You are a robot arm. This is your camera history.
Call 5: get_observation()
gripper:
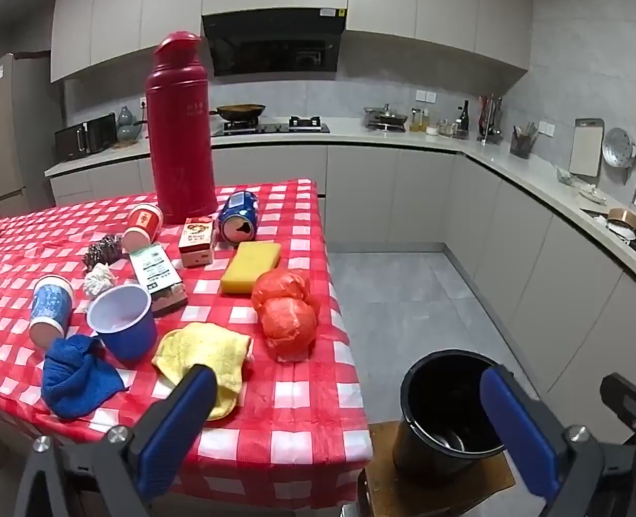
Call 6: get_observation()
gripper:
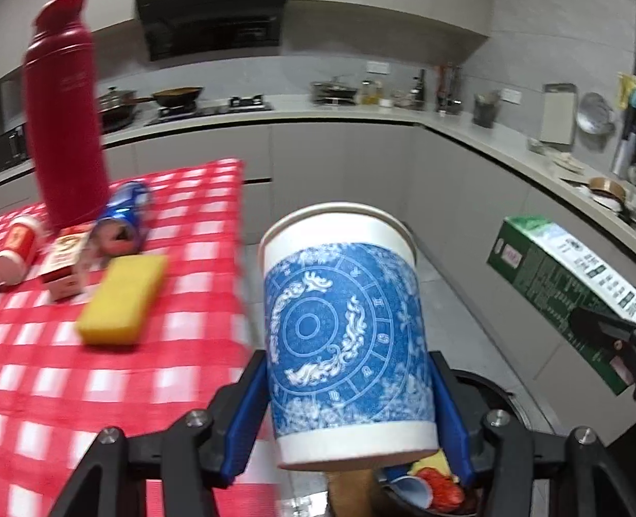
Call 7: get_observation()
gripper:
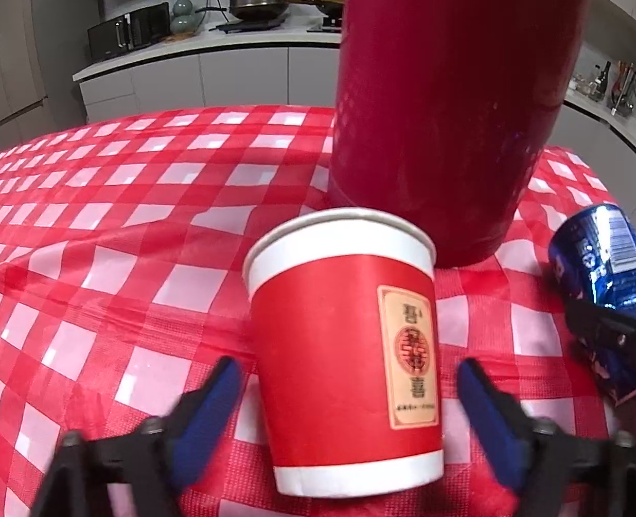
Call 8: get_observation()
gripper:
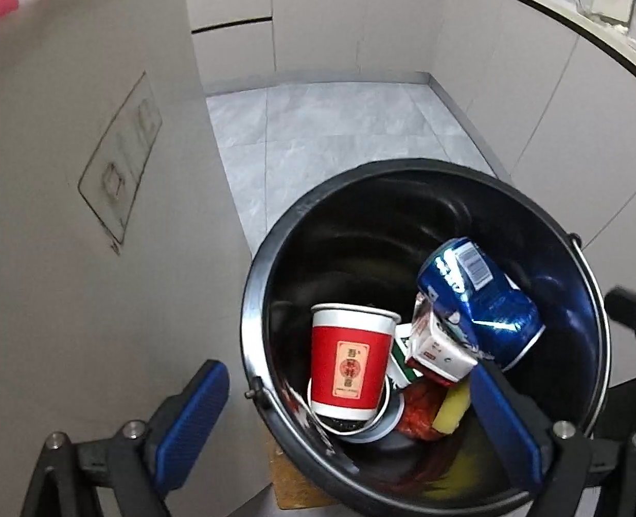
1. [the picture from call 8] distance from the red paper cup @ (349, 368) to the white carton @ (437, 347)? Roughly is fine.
That's roughly 7 centimetres.
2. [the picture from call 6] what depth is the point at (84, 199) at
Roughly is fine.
Roughly 37 centimetres.
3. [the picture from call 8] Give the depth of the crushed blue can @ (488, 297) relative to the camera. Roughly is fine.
I'd estimate 22 centimetres.
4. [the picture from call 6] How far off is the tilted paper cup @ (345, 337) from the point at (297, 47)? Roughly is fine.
Approximately 221 centimetres.
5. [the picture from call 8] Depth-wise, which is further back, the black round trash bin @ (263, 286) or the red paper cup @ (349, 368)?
My answer is the red paper cup.
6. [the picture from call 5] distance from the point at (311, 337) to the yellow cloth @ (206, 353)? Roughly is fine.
That's roughly 10 centimetres.
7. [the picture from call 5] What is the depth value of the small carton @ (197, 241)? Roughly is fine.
Close to 45 centimetres.
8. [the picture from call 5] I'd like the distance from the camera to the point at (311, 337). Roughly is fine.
Somewhere near 31 centimetres.
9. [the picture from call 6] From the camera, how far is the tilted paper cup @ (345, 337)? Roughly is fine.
Looks like 9 centimetres.
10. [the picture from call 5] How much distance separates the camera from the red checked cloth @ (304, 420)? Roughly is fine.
That's 25 centimetres.
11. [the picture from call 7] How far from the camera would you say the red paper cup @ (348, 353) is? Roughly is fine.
About 8 centimetres from the camera.
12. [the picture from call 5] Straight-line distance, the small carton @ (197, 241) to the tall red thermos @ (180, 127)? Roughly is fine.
23 centimetres or so.
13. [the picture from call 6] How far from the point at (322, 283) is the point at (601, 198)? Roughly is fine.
Around 129 centimetres, point to point.
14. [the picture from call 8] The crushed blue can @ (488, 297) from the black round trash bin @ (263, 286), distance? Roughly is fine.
Estimated: 17 centimetres.
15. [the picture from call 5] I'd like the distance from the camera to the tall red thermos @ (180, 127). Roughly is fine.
51 centimetres, roughly.
